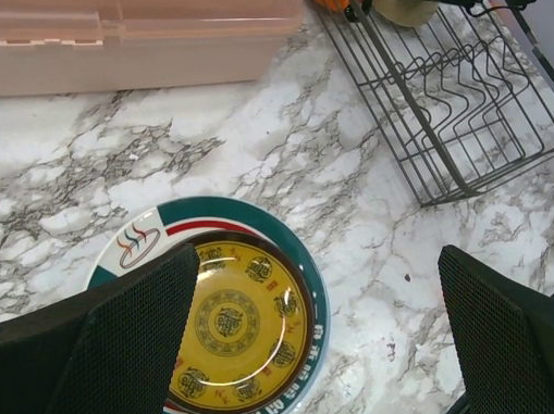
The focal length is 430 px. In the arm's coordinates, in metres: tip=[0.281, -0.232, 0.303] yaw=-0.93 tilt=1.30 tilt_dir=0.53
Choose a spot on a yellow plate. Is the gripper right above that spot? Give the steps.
Yellow plate: pixel (230, 327)
Where the gripper would land: (223, 328)
Gap right in the picture ~ 0.005 m
Gap up in the picture ~ 0.001 m
Picture right, in the arm's axes = (cos(yaw), sin(yaw)) = (cos(-0.93), sin(-0.93)) = (0.598, -0.802)
Picture up, in the arm's axes = (-sin(yaw), cos(yaw)) = (0.802, 0.598)
Move = gap right * picture right + gap up * picture up = 0.005 * (0.598, -0.802) + 0.001 * (0.802, 0.598) = (0.004, -0.003) m
Target = tip + move = (0.281, -0.232) + (0.004, -0.003) = (0.285, -0.235) m
Distance to move = sqrt(0.004**2 + (-0.003)**2) = 0.005 m
Lined up (within 0.02 m)? 0.005 < 0.02, so yes
